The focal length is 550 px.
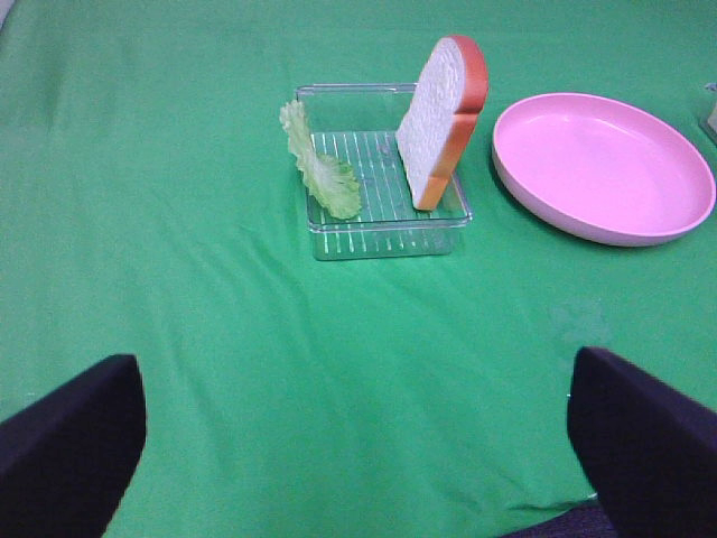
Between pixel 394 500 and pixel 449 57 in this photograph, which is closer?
pixel 394 500

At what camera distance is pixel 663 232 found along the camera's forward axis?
0.477 meters

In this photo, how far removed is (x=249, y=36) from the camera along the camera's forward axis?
2.258 feet

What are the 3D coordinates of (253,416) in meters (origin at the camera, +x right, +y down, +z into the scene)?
(-0.069, 0.115, 0.372)

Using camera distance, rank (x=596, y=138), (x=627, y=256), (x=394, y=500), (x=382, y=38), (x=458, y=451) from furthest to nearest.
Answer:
1. (x=382, y=38)
2. (x=596, y=138)
3. (x=627, y=256)
4. (x=458, y=451)
5. (x=394, y=500)

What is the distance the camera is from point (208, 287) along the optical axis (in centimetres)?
43.7

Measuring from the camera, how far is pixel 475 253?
0.482 meters

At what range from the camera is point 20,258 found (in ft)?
1.452

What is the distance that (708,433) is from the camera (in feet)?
0.275

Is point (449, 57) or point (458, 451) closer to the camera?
point (458, 451)

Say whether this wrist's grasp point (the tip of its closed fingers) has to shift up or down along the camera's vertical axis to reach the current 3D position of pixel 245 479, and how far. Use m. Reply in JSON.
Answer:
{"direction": "down", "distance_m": 0.114}

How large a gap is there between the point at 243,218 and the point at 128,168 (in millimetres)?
127

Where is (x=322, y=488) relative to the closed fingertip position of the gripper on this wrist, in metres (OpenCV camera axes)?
(-0.021, 0.120, 0.225)

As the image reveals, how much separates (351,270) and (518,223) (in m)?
0.167

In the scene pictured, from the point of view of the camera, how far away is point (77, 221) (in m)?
0.473

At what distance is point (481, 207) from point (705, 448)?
0.451 m

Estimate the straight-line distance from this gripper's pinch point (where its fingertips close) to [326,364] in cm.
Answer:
28.6

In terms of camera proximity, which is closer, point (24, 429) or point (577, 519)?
point (24, 429)

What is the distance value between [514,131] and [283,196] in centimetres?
25.5

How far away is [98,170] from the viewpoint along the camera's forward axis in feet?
1.686

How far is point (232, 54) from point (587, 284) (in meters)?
0.469

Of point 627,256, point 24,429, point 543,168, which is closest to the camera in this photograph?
point 24,429

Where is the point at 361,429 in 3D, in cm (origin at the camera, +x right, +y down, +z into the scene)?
(0.3, 12.4, 37.2)

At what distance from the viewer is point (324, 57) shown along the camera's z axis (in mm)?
670

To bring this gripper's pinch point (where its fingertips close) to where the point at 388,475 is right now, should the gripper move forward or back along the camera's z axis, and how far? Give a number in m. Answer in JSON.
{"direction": "forward", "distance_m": 0.233}

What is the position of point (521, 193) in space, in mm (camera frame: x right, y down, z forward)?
(150, -46, 503)

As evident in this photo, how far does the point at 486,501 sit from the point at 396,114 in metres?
0.378
